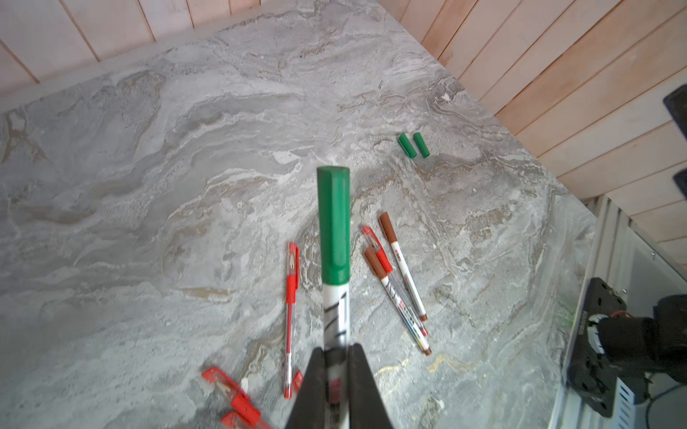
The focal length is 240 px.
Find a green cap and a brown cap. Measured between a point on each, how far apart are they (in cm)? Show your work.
Green cap: at (337, 264), depth ≈ 7.1 cm
Brown cap: at (385, 221), depth ≈ 33.0 cm
Gap across the image ≈ 6.6 cm
Depth gap = 33.0 − 7.1 = 25.9 cm
Straight-line distance = √(gap across the image² + depth gap²) = √(6.6² + 25.9²) = 26.7 cm
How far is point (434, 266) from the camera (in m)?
0.340
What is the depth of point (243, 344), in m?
0.245
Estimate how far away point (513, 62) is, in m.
0.484
